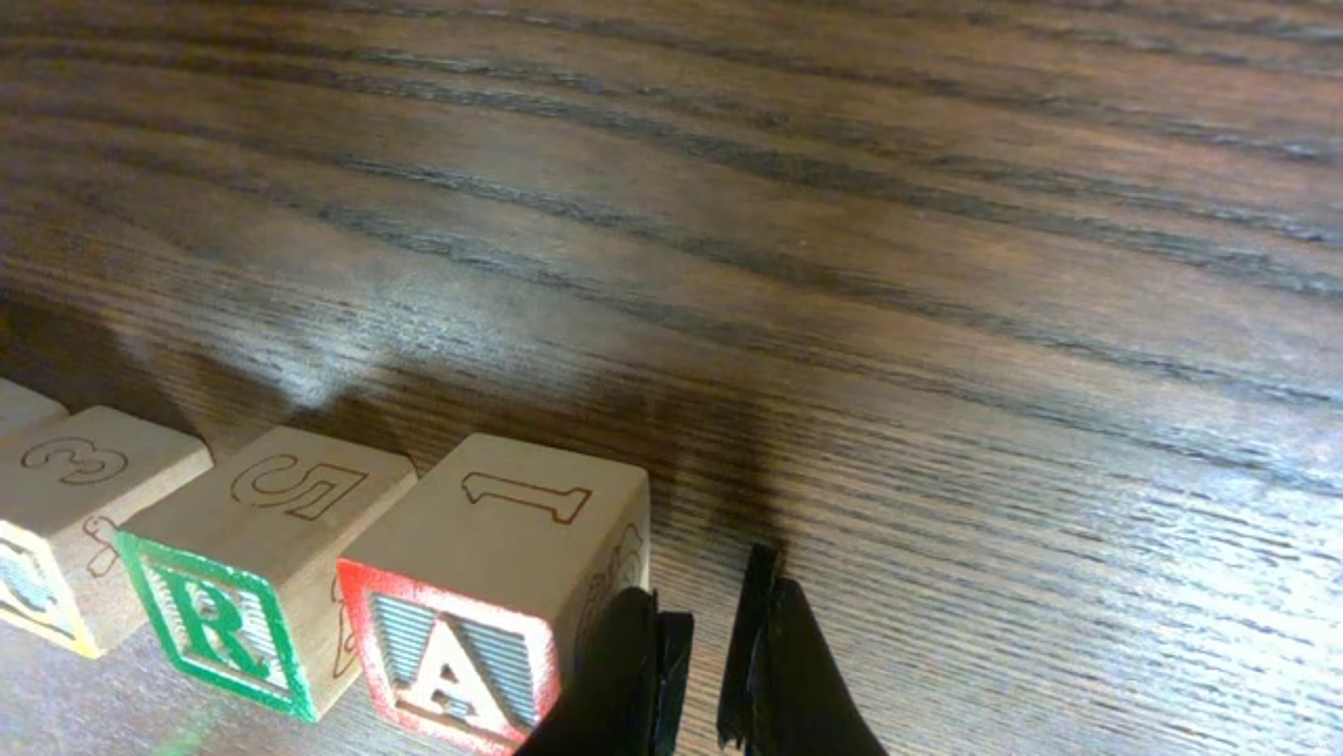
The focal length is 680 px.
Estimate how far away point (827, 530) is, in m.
0.094
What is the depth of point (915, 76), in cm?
6.7
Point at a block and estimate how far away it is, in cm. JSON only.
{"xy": [487, 570], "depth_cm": 8.3}
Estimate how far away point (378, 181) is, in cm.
9.3
